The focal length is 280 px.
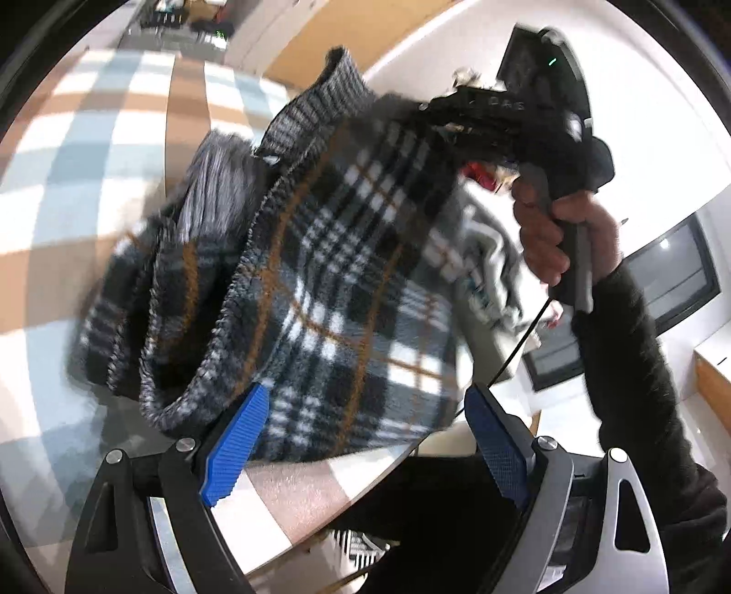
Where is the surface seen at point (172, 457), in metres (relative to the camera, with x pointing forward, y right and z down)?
(0.062, -0.057, 0.043)

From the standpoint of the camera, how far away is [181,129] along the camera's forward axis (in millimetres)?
249

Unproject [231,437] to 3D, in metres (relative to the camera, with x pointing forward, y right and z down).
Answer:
(0.080, -0.044, 0.041)

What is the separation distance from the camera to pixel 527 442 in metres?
0.073

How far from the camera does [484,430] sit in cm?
9.3

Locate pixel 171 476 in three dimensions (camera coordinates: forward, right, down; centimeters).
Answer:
(5.4, -5.3, 4.5)

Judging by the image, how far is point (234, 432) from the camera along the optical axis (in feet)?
0.274

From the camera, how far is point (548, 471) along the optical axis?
0.057m

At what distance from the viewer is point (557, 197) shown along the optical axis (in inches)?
5.40

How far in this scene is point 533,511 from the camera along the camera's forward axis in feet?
0.150

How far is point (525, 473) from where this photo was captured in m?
0.063

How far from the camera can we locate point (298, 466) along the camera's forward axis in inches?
7.38
